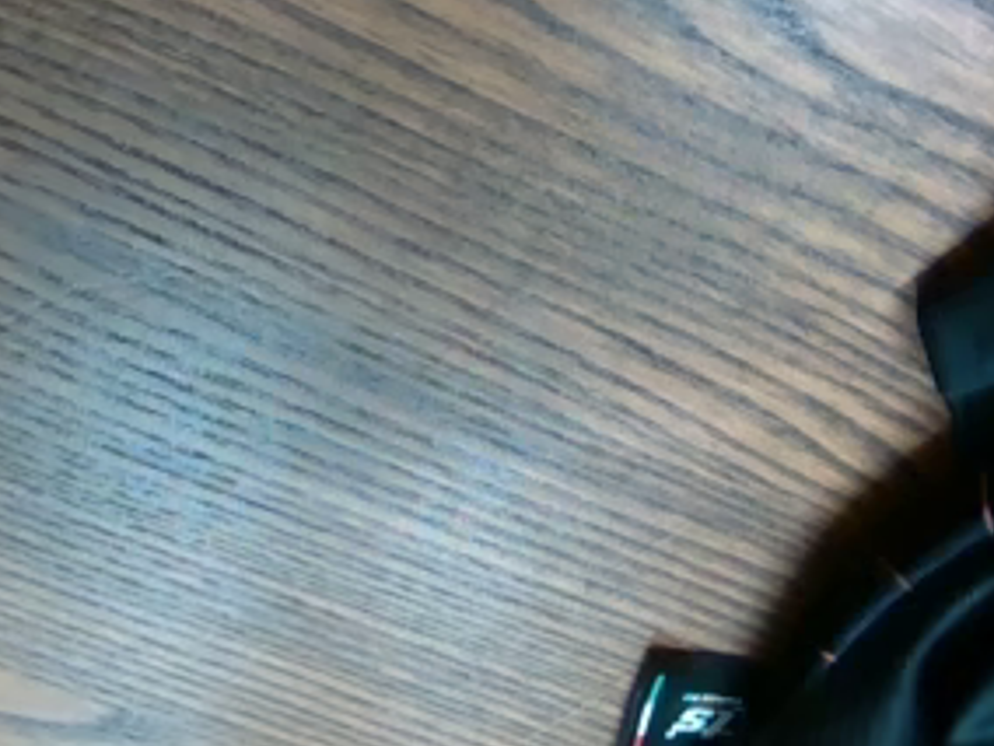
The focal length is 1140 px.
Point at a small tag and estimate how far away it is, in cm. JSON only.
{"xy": [680, 716], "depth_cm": 20.0}
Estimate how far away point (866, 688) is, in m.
0.166
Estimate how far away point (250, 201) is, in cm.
15.2
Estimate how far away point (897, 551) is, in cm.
17.7
